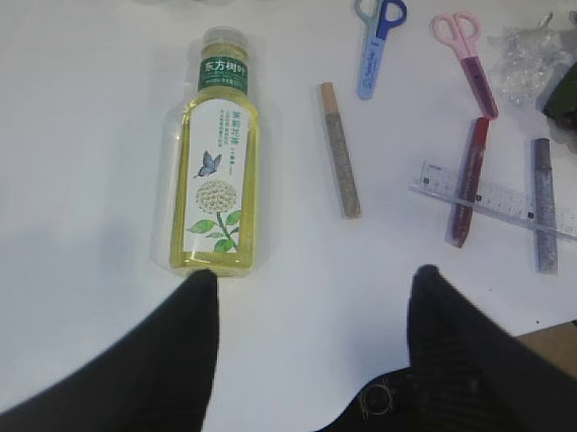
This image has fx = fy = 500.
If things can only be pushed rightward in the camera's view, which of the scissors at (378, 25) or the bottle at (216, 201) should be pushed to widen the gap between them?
The scissors
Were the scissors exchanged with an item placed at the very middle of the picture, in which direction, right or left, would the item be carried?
Right
